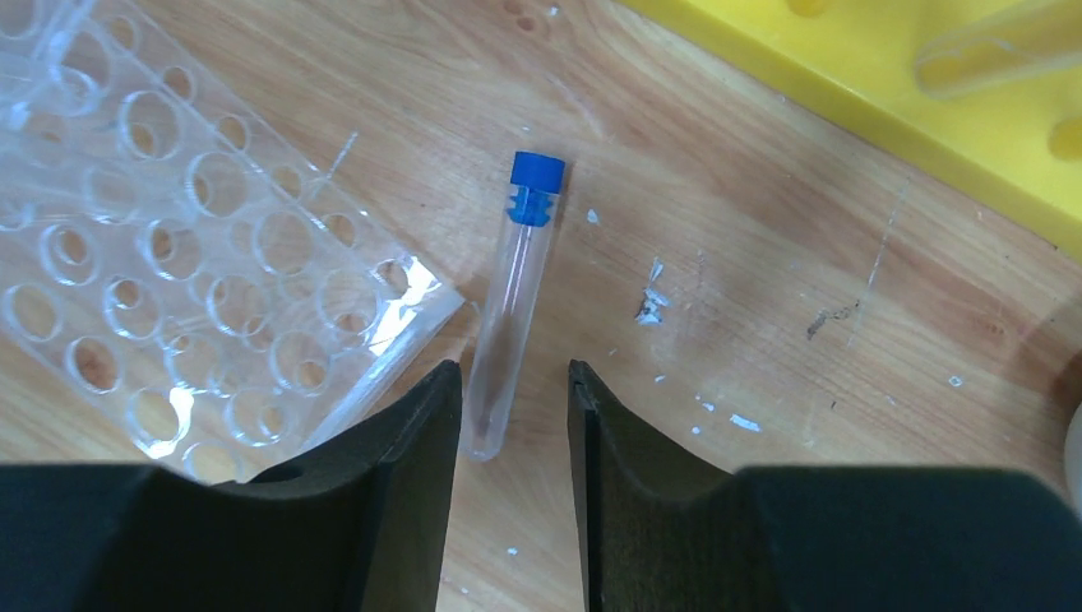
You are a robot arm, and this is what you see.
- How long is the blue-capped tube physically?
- Approx. 0.087 metres
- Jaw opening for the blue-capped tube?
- Approx. 0.013 metres
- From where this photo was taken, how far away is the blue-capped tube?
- Approx. 0.150 metres
